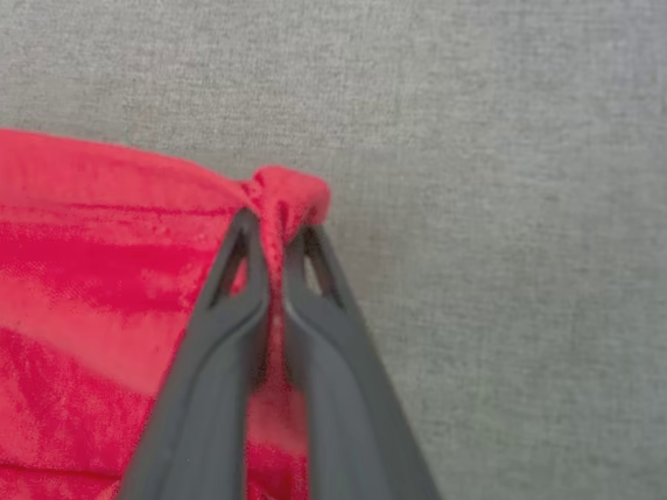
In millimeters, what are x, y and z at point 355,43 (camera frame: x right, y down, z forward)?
(7, -69, 186)

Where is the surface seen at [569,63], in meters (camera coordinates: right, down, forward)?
(0.072, -0.057, 0.178)

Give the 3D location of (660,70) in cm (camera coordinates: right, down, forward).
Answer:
(9.7, -5.4, 17.4)

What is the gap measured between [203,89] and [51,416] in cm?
12.0

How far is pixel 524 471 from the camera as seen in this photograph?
165 mm

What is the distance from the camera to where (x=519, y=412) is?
0.166 m

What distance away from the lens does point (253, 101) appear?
18.7 centimetres

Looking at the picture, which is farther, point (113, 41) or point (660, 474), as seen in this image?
point (113, 41)

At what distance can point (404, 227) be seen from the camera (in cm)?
17.5

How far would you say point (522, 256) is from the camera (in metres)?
0.171

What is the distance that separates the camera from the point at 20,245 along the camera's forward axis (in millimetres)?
175

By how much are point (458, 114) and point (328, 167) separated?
1.70 inches

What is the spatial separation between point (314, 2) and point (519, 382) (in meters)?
0.136

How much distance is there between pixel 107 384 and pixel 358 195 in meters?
0.100

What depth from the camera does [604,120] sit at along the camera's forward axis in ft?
0.570

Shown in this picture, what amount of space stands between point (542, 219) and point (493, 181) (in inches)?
0.68

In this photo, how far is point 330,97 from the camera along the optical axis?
0.184 meters

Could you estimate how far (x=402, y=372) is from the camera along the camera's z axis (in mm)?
170

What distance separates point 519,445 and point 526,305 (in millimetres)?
38
